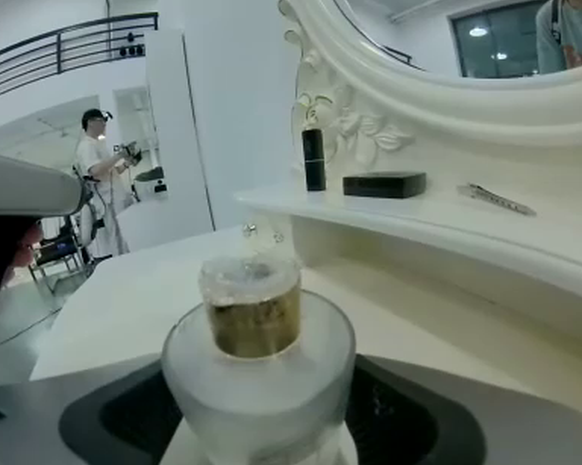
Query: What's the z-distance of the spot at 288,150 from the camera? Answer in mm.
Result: 472 mm
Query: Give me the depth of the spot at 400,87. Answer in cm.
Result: 19.9 cm
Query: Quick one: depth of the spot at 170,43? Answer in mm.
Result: 1085 mm
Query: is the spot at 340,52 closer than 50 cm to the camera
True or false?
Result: True
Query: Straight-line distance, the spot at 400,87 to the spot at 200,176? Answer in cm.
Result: 139.5 cm
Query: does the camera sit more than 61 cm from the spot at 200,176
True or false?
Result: True
